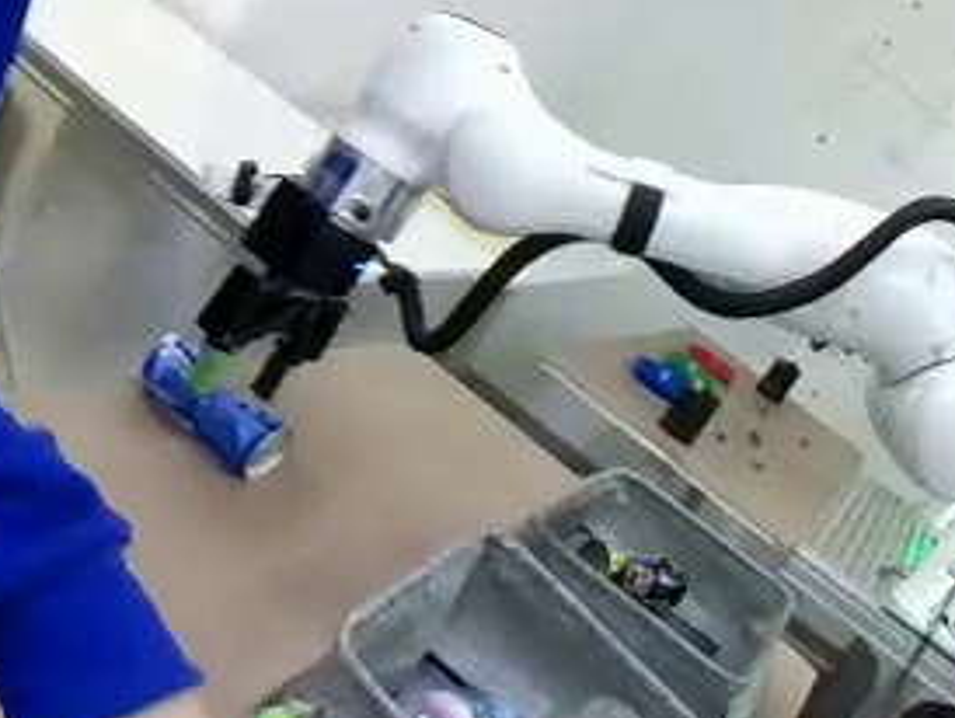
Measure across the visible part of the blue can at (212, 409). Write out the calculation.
Actual size ≈ 13.3 cm
Edges: (151, 356), (278, 465)
Apparent size = sqrt((278 - 151)^2 + (465 - 356)^2) = 167 px
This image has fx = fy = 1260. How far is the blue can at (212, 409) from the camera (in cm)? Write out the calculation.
Distance from the camera = focal length * actual size / apparent size = 1260 * 13.3 / 167 = 100.3 cm
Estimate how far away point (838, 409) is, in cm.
341.0
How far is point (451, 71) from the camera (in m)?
0.877
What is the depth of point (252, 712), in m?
0.712
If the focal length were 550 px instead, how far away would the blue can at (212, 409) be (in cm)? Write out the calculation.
Distance from the camera = focal length * actual size / apparent size = 550 * 13.3 / 167 = 43.8 cm
